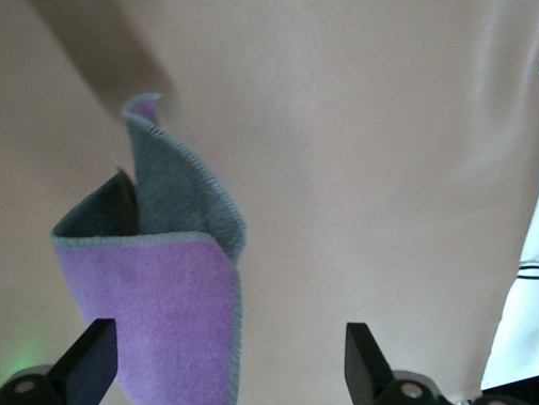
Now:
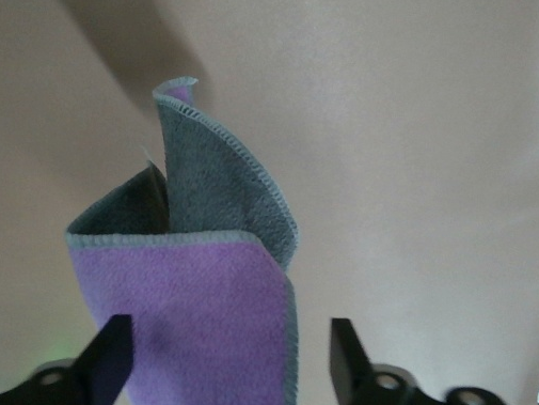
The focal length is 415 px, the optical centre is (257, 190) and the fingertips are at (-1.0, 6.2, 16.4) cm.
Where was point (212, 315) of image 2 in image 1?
[176, 299]
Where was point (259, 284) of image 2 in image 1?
[213, 274]
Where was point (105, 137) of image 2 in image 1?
[82, 142]
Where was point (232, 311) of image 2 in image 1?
[191, 296]
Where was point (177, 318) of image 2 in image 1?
[148, 303]
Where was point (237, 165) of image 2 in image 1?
[196, 177]
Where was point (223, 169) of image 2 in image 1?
[184, 181]
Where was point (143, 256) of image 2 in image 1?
[119, 254]
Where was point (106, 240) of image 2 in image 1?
[88, 242]
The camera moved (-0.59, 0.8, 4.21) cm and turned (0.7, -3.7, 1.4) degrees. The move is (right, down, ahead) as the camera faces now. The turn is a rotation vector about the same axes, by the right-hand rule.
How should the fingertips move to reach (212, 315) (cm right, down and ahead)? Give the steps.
Match in image 1: (176, 299)
Lens distortion: small
With the camera's turn undone = (176, 299) rotated by (-0.7, 3.7, -1.4) degrees = (206, 305)
Shift in y = 305 − 315 = -10 px
Pixels from centre = 305 − 190 = 115 px
Depth = (focal length × move down − pixels from centre × move ahead) / shift = (415 × 0.8 − 115 × 4.21) / (-10) = (332 − 484.15) / (-10) = -152.15 / (-10) = 15.2 cm
Right of the camera = (x − centre x) × depth / focal length = (212 − 257) × 15.2 / 415 = -1.6 cm
Down from the camera = (y − centre y) × depth / focal length = (315 − 190) × 15.2 / 415 = 4.6 cm
Offset = (right, down, depth) − fingertips = (-1.6, 4.6, 15.2) − (-1.0, 6.2, 16.4) = (-0.6, -1.6, -1.2) cm
If I closed now, would that point be between the fingertips? maybe
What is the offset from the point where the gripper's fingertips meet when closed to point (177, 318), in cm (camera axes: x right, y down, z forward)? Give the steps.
Match in image 1: (148, 303)
Lens distortion: small
With the camera's turn undone = (148, 303) rotated by (-0.7, 3.7, -1.4) degrees = (179, 309)
Shift in y = 309 − 318 = -9 px, too small to triangulate
Depth by eye ≈ 15.4 cm
Right of the camera = (x − centre x) × depth / focal length = (177 − 257) × 15.4 / 415 = -3.0 cm
Down from the camera = (y − centre y) × depth / focal length = (318 − 190) × 15.4 / 415 = 4.7 cm
Offset = (right, down, depth) − fingertips = (-3.0, 4.7, 15.4) − (-1.0, 6.2, 16.4) = (-2.0, -1.5, -1.0) cm
If I closed now, would that point be between the fingertips? maybe
